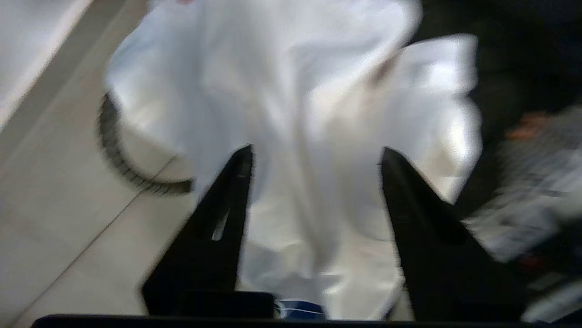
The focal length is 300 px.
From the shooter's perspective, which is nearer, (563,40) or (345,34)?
(345,34)

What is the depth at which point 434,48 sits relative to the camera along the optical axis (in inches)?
6.69

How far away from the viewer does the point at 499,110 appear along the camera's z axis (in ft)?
0.937

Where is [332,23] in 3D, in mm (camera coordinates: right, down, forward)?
(23, -81, 165)

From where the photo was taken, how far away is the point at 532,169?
0.279 meters

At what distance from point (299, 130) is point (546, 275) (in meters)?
0.472

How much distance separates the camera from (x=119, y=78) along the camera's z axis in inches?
8.08

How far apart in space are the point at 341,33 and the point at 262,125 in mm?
68

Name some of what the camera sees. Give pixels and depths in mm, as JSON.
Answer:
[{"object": "white cloth", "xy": [295, 91], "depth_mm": 166}]

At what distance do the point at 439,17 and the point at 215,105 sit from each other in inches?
7.95

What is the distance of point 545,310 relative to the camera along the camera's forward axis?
439 mm

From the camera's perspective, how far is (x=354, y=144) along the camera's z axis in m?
0.173

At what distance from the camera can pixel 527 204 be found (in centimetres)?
28.1

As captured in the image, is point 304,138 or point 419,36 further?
point 419,36

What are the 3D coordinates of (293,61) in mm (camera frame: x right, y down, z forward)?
(1, -59, 166)

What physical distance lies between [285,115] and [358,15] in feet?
0.225

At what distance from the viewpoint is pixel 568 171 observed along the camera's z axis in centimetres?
25.4
